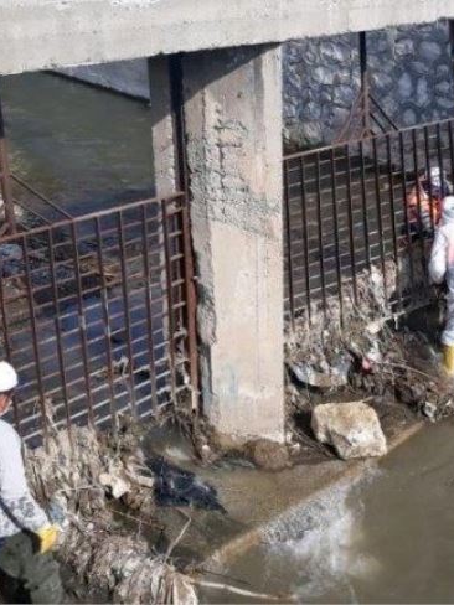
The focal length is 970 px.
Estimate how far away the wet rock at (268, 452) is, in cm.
648.4
